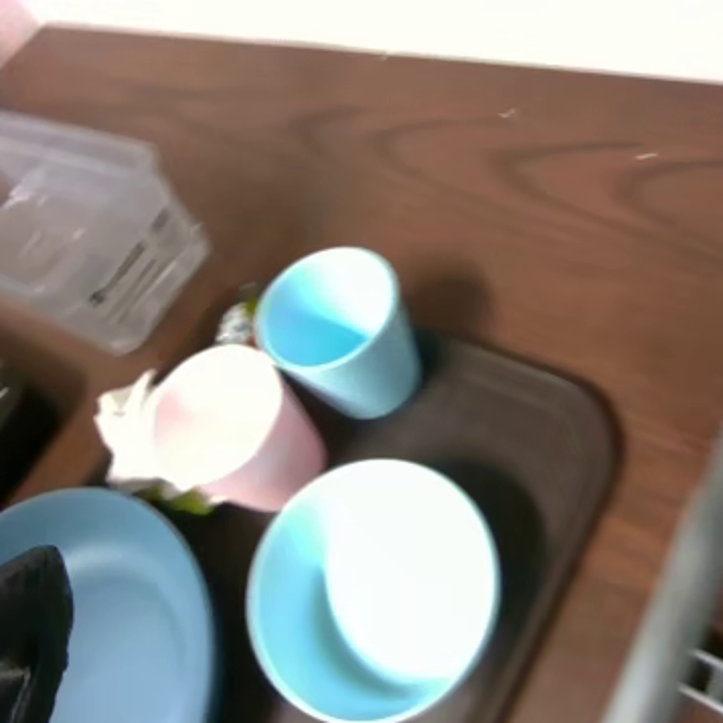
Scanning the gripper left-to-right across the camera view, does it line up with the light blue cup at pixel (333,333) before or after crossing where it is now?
before
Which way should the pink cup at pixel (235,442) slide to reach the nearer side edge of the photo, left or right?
left
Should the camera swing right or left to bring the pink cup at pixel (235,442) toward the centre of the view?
left
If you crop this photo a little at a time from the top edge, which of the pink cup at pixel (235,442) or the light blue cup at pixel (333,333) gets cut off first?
the light blue cup
